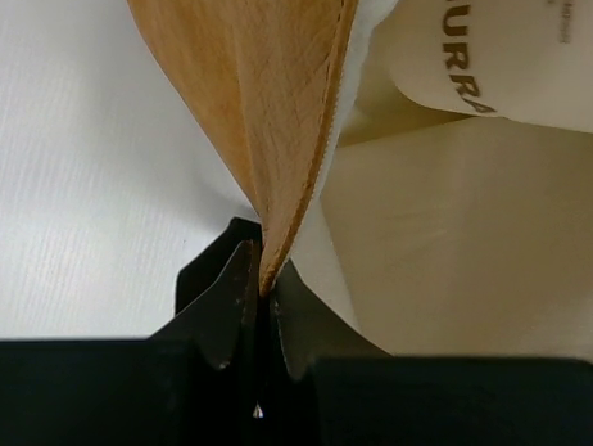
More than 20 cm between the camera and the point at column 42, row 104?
Yes
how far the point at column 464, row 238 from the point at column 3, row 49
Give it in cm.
30.0 cm
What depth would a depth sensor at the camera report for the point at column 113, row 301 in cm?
34.8 cm
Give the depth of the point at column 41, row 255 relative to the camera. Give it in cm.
32.2 cm
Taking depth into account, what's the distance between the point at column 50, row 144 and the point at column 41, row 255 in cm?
7.4 cm
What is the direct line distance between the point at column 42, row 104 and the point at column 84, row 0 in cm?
6.9 cm
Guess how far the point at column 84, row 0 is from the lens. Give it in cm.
28.9 cm
